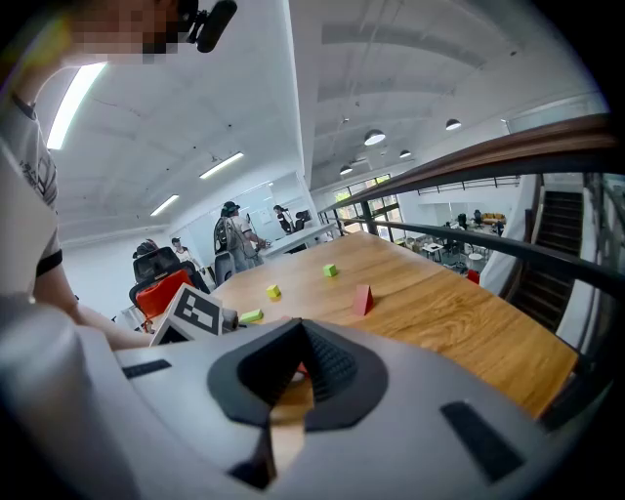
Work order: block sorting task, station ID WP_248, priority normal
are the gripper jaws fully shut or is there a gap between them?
there's a gap between them
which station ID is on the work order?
The station ID is WP_248.
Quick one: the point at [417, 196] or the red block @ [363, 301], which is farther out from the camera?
the point at [417, 196]
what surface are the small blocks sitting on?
a wood-grain tabletop
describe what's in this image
A wrist or hand-held gripper view of a wooden table with a few small colored blocks, with people in the background and a railing overlooking a lower floor with stairs.
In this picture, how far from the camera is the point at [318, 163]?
5.41 m
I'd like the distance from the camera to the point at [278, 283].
0.57 m
